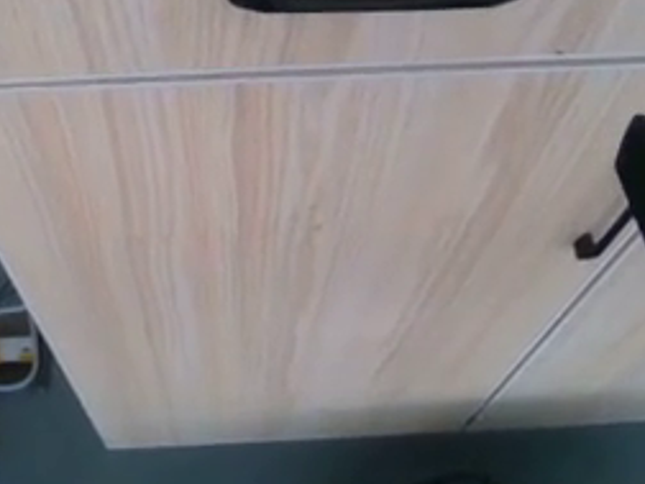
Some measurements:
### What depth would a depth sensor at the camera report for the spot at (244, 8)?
I'd say 363 millimetres.

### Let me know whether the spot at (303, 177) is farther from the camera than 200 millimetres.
Yep.

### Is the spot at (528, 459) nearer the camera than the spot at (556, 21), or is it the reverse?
The spot at (556, 21), it seems.

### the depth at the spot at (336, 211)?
532 millimetres.

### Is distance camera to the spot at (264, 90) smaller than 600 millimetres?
Yep.

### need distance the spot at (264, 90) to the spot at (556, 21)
roughly 139 millimetres

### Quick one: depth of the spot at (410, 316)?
I'd estimate 703 millimetres.

